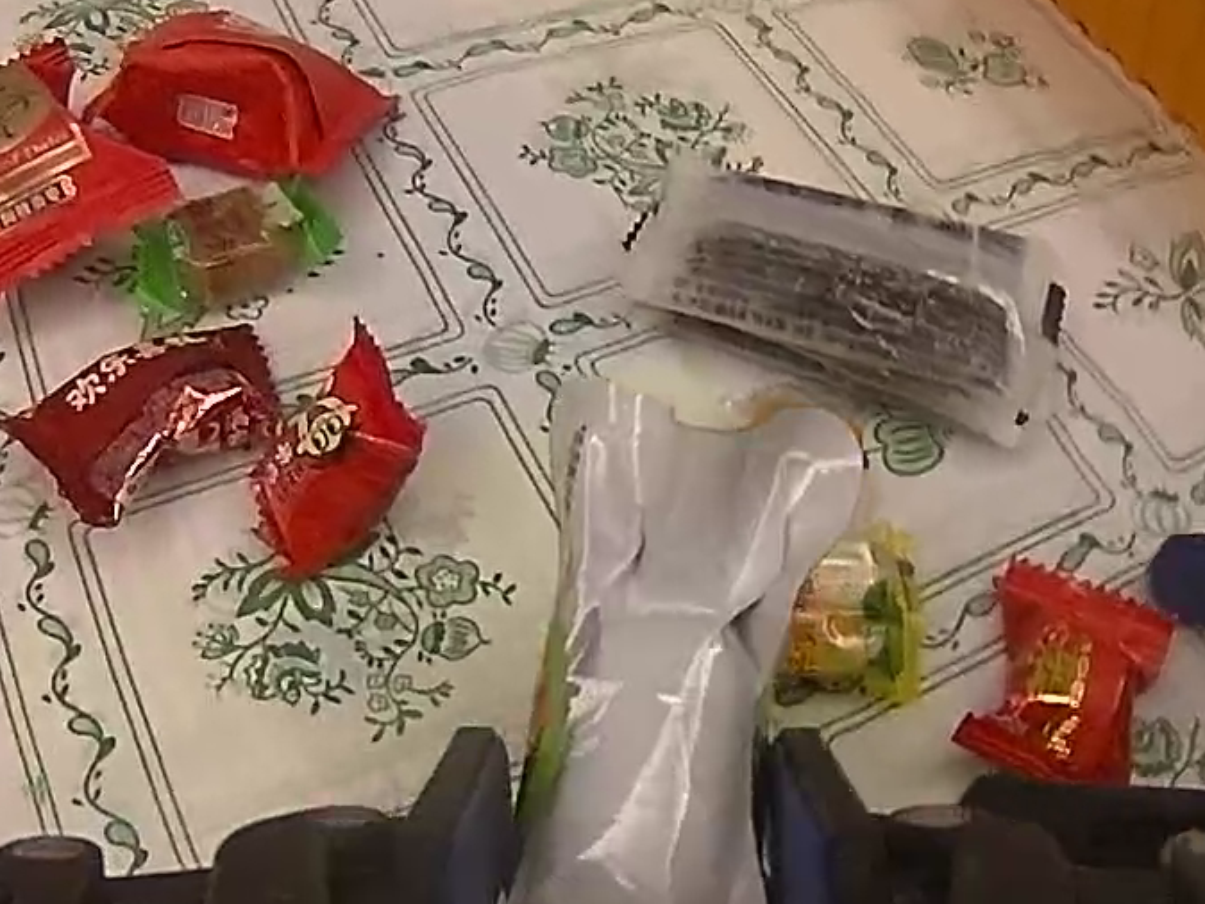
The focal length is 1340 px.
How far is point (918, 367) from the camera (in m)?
0.248
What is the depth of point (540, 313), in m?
0.264
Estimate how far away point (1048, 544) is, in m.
0.246
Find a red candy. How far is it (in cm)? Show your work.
Position in the image: (344, 454)
Edge pixels: (271, 548), (395, 388)
Size in the image = √((395 − 271)² + (548 − 388)²) = 202 px
Physical size ≈ 3.4 cm
Distance = focal length × physical size ÷ size in the image = 1340 × 3.4 ÷ 202 = 22.6 cm
